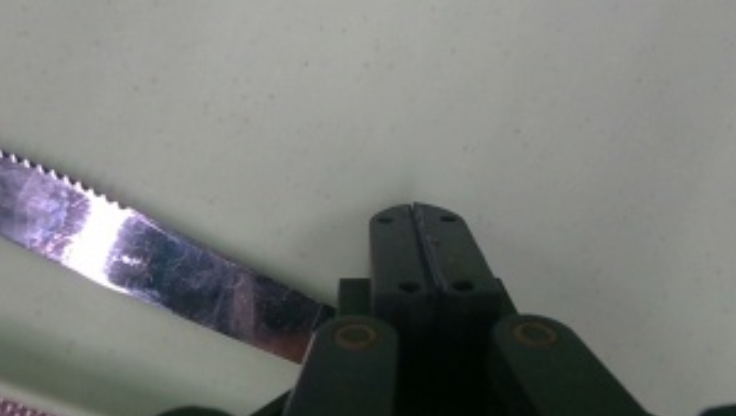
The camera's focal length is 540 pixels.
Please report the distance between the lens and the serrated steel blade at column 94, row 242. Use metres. 0.114 metres
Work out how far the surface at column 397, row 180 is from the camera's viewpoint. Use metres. 0.119 metres
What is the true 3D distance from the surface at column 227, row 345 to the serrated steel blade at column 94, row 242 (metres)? 0.040 metres
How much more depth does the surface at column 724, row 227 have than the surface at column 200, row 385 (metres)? 0.031 metres
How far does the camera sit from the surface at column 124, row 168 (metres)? 0.114 metres
